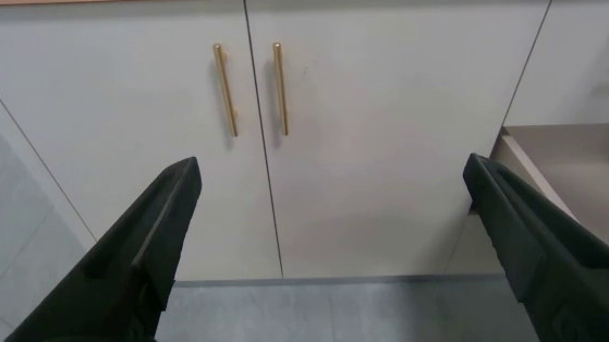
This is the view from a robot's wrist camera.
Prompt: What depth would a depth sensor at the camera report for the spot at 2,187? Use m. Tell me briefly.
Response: Somewhere near 0.558 metres.

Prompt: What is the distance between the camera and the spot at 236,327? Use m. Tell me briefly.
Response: Approximately 0.867 metres.

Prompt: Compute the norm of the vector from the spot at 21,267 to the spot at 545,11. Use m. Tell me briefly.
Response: I get 0.881 metres.

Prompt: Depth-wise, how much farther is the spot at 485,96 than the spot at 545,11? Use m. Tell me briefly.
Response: It's 0.080 metres deeper.

